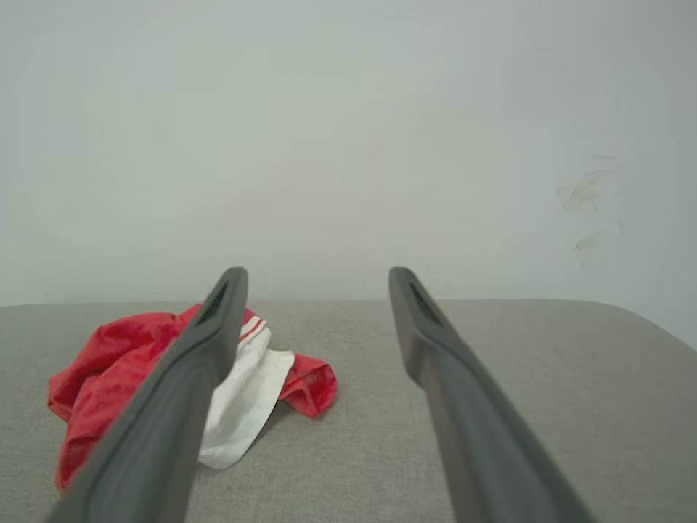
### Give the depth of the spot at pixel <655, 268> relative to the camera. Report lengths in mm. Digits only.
673

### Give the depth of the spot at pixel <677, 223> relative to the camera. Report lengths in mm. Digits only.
644

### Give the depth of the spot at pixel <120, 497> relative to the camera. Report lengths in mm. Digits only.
51

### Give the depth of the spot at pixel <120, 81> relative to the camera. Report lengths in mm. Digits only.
591

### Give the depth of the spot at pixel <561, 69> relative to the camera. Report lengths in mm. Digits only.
567

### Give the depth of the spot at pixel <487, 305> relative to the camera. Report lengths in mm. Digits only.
505

